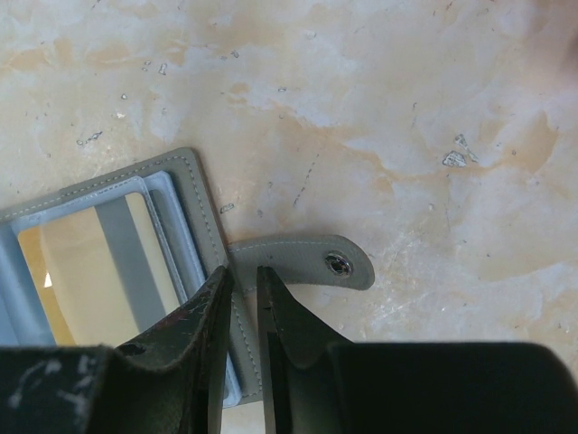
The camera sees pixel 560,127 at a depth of 15 centimetres.
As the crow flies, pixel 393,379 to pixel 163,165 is 13 centimetres.
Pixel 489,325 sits 15 centimetres from the camera.
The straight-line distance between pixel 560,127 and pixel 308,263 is 10 centimetres.
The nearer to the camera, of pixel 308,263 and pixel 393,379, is pixel 393,379.
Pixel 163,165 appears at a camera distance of 15 centimetres.
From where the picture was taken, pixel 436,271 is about 15 centimetres away.
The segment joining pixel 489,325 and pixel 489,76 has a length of 9 centimetres.
